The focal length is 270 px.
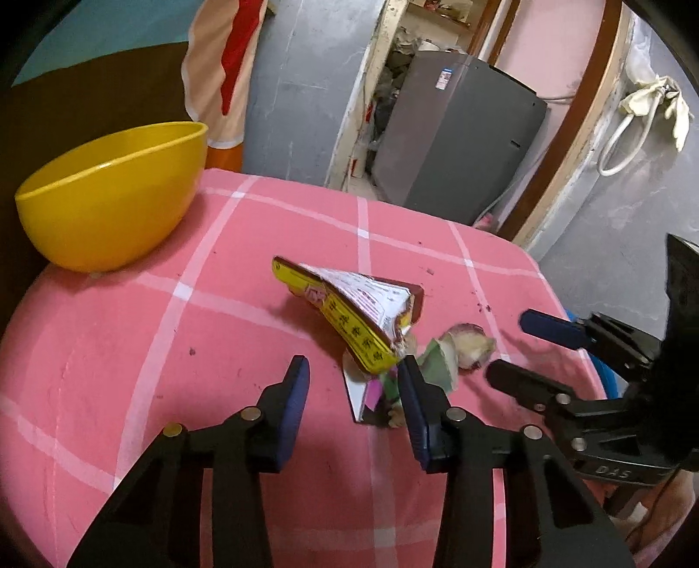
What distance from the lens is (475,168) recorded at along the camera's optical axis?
0.965m

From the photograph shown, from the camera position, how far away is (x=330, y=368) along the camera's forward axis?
0.418 ft

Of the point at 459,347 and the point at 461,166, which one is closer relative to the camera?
the point at 459,347

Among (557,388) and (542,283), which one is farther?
(542,283)

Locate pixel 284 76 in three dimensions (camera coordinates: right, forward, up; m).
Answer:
(-0.136, 0.396, 0.442)

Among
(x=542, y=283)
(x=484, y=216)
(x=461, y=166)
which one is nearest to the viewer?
(x=542, y=283)

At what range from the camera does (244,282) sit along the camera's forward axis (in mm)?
140

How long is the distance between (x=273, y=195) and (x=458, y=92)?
3.064 ft

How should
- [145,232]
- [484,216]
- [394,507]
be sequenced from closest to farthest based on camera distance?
[394,507] → [145,232] → [484,216]

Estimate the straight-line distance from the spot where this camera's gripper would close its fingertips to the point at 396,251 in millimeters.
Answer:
114

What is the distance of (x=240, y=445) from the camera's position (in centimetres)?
6.2

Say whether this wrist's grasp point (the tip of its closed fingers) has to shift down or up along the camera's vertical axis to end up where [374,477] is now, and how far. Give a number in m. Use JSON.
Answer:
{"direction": "down", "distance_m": 0.043}

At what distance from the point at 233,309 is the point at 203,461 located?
0.080 m

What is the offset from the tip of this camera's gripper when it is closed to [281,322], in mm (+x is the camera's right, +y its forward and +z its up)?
(-36, 4, 21)

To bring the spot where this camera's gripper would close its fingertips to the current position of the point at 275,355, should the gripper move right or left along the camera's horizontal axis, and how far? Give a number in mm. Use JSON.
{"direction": "left", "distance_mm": 35}

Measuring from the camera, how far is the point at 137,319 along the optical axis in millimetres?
99

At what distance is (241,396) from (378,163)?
4.771 ft

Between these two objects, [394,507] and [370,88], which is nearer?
[394,507]

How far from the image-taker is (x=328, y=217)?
21.1cm

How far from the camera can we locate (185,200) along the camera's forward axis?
5.04 inches

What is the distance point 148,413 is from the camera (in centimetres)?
7.7

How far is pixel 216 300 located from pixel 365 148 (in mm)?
1506

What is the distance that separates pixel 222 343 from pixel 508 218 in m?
1.063

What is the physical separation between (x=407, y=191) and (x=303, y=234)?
3.243ft

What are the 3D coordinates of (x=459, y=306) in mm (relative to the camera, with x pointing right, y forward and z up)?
(82, 192, -9)

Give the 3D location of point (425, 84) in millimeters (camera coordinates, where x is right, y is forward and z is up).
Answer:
(316, 851, 897)

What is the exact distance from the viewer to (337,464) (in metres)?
0.095
